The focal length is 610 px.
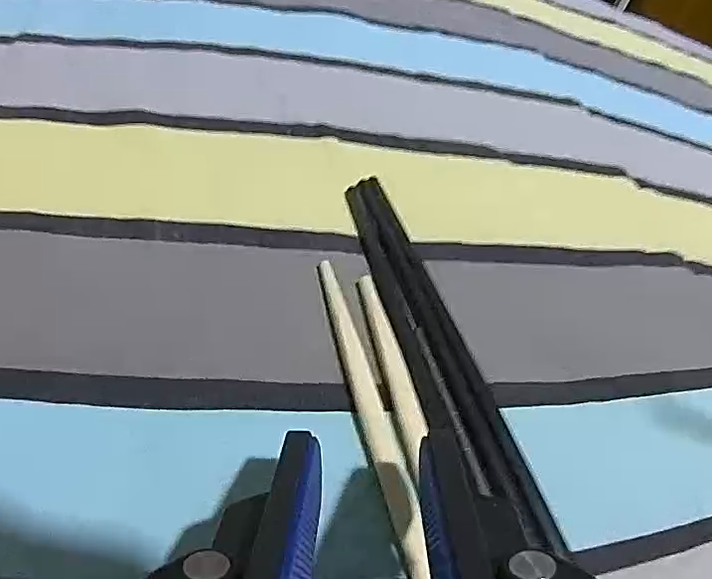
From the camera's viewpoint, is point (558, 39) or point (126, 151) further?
point (558, 39)

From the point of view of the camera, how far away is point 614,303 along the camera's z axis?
18.9 centimetres

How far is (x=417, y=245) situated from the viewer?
0.592 feet

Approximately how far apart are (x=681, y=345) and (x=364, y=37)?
0.601ft

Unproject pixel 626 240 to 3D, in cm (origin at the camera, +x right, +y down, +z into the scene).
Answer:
(10.0, -1.8, 21.2)

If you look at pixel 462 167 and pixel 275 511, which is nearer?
pixel 275 511

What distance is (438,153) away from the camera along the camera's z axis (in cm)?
21.4

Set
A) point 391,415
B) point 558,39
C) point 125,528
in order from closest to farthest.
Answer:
1. point 125,528
2. point 391,415
3. point 558,39

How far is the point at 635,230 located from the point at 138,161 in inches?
7.06

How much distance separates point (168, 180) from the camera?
17.2cm

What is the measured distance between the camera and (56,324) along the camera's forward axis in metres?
0.134

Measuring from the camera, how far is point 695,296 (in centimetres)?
20.4

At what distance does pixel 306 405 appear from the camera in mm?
140

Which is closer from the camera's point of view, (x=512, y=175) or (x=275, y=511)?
(x=275, y=511)

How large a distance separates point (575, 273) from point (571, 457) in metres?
0.068

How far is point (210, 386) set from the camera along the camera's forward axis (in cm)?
13.6

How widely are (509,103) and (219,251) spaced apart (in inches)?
6.06

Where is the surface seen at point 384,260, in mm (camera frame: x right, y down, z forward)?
(8, -8, 172)

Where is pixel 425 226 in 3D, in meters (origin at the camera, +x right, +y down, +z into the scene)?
(0.021, -0.019, 0.187)

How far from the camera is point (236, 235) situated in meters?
0.165

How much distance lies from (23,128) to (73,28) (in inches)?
2.65

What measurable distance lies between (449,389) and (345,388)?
0.087 feet

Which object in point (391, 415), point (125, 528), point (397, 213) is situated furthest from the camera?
point (397, 213)
